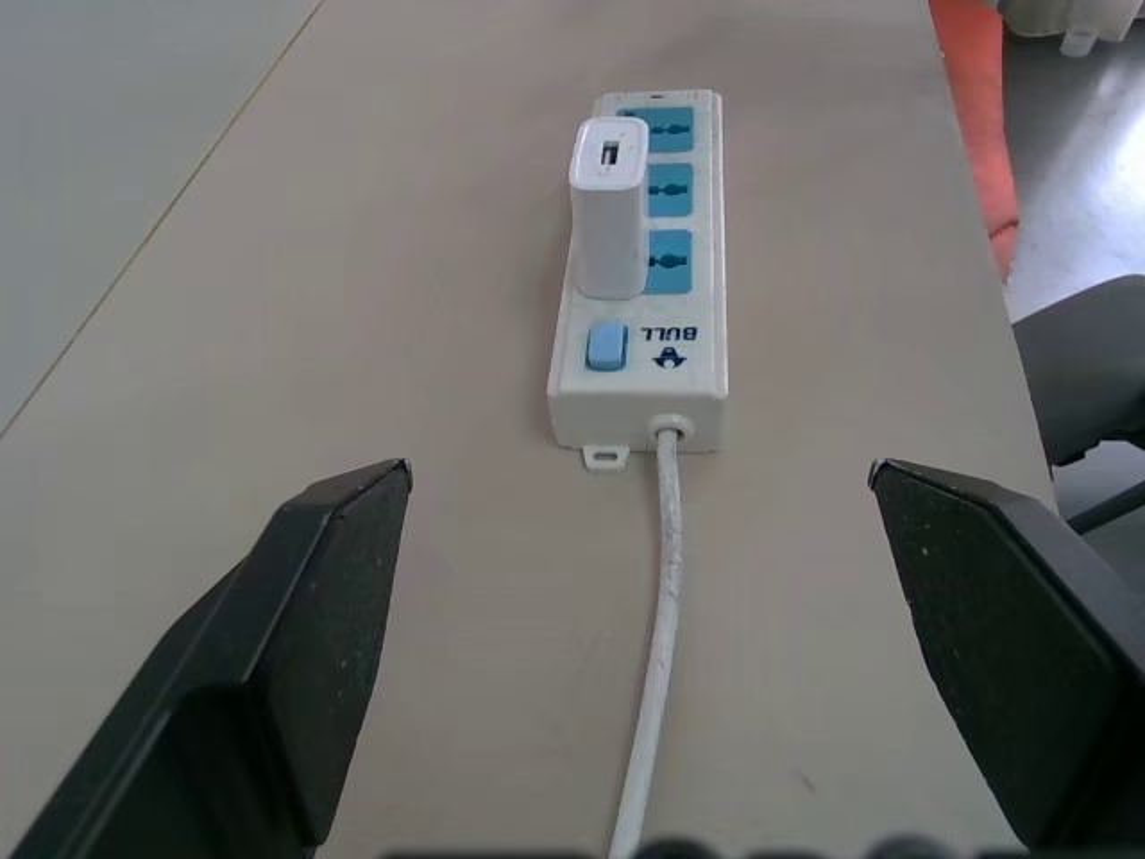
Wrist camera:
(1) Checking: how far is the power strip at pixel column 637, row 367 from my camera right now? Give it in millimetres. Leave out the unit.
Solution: 227
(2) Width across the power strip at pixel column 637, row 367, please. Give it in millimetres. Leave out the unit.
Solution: 56
